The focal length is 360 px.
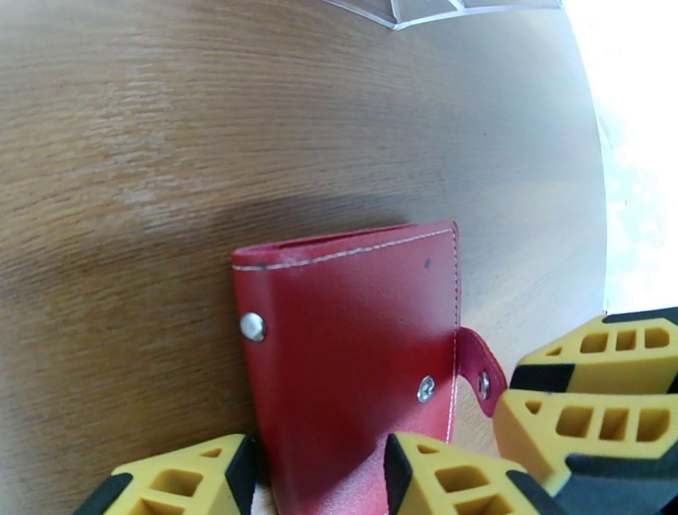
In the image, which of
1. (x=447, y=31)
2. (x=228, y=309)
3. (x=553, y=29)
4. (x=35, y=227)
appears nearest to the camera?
(x=35, y=227)

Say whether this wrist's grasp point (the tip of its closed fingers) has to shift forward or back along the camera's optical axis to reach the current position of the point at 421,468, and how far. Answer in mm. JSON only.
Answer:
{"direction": "back", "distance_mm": 23}

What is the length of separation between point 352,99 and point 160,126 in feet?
0.185

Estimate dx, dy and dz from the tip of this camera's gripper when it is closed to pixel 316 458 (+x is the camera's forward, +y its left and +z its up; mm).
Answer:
(-7, 5, -2)

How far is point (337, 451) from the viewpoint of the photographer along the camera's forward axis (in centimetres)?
8.8

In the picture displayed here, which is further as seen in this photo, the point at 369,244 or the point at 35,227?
the point at 369,244

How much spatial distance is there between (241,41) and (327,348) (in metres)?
0.080

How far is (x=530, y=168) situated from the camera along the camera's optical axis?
0.177 metres

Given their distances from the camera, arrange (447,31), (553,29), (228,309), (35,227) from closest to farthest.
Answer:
(35,227) → (228,309) → (447,31) → (553,29)

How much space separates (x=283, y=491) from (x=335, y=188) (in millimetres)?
85

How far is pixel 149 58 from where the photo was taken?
6.4 centimetres

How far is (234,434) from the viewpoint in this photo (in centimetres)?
8.5

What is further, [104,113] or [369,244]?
[369,244]

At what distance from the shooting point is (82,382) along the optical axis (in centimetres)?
6.2

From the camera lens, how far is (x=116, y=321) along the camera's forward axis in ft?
0.220

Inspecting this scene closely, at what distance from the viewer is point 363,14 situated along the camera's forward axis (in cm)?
9.7

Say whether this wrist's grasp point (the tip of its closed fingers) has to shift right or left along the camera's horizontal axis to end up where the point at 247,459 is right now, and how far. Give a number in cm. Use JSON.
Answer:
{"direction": "left", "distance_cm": 2.2}

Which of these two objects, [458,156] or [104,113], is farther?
[458,156]

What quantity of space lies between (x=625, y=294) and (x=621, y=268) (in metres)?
0.048

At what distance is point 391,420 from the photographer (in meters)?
0.100

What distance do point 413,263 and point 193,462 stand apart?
78mm

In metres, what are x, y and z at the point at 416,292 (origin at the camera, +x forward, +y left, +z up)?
(0.100, -0.026, -0.007)

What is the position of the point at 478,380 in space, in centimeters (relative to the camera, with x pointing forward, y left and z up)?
(11.1, -5.3, -3.9)

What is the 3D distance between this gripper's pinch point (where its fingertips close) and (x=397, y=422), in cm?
2.4

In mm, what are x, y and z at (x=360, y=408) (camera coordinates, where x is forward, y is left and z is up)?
(91, -10, -38)

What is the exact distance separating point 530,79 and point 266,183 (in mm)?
207

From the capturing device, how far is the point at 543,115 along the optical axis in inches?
7.62
